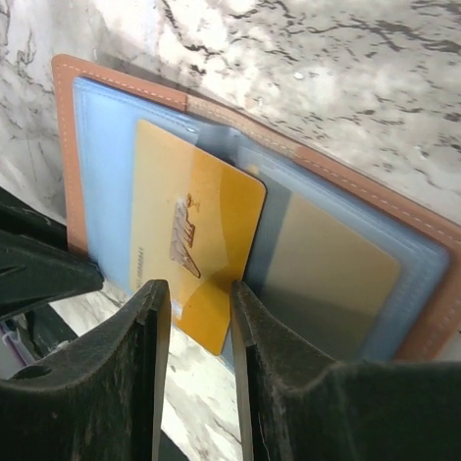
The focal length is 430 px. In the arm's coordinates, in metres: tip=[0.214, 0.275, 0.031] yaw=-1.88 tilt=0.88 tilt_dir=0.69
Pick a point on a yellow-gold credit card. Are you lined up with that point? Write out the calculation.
Yellow-gold credit card: pixel (188, 224)
Spot straight below the gripper: (220, 278)
Offset right in the picture ≈ -0.014 m
Offset up in the picture ≈ 0.018 m
Picture right, in the arm's axes = (cos(yaw), sin(yaw)) = (cos(-1.88), sin(-1.88)) = (-0.304, -0.953)
Picture up, in the arm's axes = (-sin(yaw), cos(yaw)) = (0.953, -0.304)
Move = offset right * picture right + offset up * picture up = -0.014 * (-0.304, -0.953) + 0.018 * (0.953, -0.304) = (0.021, 0.008) m
New position = tip + move = (0.214, 0.275) + (0.021, 0.008) = (0.235, 0.283) m
Length of the move = sqrt(0.021^2 + 0.008^2) = 0.022 m
Lined up (within 0.02 m)? 0.022 >= 0.02, so no
